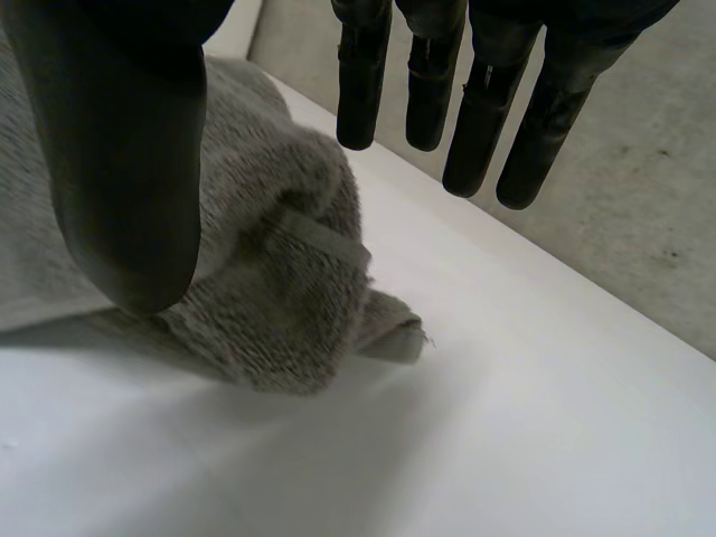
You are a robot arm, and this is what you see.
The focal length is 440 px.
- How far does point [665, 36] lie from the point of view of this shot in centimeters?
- about 48.2cm
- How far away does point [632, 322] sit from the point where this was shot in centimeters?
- about 49.1cm
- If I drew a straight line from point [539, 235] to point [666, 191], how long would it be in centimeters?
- about 14.8cm
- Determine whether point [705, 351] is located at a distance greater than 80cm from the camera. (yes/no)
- no
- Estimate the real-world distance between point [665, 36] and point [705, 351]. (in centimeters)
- about 35.8cm
